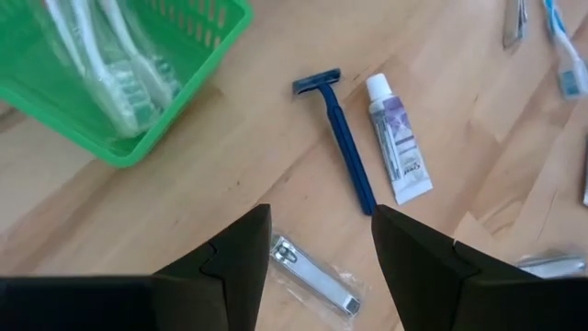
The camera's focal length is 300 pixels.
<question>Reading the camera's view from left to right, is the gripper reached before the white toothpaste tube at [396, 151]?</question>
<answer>Yes.</answer>
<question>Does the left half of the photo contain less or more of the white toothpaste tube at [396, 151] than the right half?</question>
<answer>Less.</answer>
